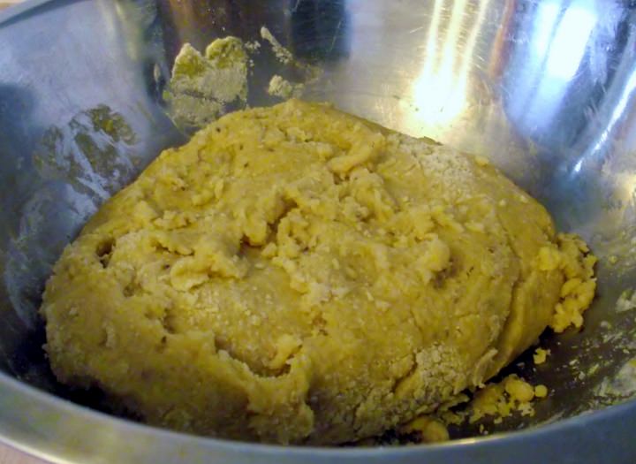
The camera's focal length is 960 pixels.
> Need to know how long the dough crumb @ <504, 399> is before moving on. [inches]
~1.1 in
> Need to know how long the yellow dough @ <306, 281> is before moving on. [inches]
~7.1 in
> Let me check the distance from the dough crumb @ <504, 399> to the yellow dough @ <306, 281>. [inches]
~3.2 in
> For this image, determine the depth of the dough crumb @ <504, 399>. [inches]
~12.7 in
